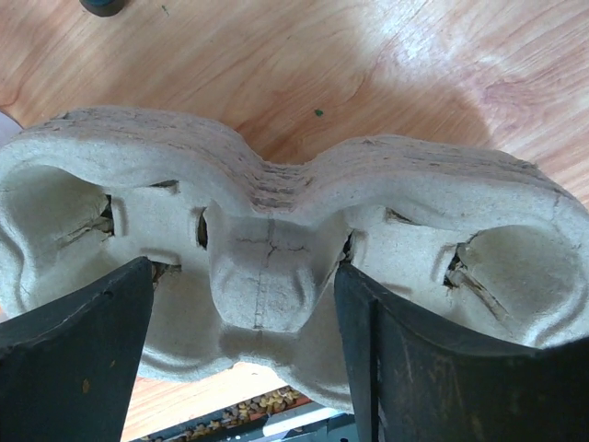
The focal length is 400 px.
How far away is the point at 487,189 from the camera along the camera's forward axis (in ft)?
0.38

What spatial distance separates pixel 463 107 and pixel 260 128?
0.300 feet

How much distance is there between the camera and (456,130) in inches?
7.33

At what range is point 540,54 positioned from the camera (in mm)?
169

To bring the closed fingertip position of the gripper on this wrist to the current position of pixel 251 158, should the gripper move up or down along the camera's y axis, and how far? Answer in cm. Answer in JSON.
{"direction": "up", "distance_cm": 4.0}

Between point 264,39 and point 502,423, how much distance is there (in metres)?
0.16

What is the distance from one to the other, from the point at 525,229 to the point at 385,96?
0.08m

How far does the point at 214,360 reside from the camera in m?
0.16

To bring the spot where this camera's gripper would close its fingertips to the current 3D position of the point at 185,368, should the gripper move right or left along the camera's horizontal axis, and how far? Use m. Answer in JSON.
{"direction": "left", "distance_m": 0.025}

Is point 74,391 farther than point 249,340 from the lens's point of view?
No

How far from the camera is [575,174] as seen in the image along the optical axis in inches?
7.60

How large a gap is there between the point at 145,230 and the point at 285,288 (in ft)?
0.27

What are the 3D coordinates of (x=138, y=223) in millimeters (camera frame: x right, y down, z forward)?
(-72, 1, 176)

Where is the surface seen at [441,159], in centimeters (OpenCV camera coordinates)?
(4.5, -1.9, 12.8)

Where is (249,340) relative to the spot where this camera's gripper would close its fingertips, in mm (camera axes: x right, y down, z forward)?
(2, 30, 8)

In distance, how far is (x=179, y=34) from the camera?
0.565ft

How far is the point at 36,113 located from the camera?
0.638 ft

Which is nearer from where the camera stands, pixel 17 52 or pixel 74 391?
pixel 74 391

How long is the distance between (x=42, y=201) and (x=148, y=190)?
0.04m

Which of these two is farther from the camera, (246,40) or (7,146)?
(246,40)

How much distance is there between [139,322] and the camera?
127 mm

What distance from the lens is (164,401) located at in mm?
309

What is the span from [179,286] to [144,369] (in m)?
0.04

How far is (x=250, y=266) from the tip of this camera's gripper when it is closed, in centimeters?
1.6

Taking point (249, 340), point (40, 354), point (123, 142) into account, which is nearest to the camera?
point (40, 354)

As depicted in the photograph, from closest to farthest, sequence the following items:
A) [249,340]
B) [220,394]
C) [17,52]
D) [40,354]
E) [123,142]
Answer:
[40,354]
[123,142]
[249,340]
[17,52]
[220,394]

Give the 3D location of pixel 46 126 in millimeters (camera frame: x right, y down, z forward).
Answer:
(-80, -30, 120)
